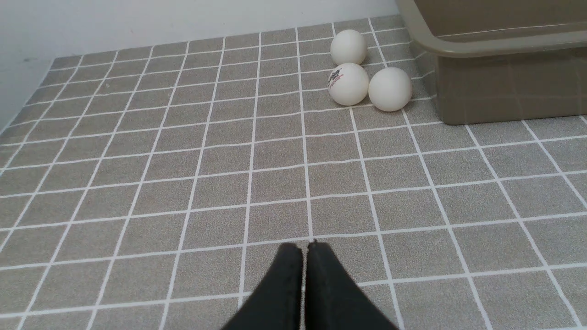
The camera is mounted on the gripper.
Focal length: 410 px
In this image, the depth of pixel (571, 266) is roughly 257 millimetres.
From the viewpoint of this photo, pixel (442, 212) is 299 millimetres away.
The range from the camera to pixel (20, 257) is 308 millimetres.
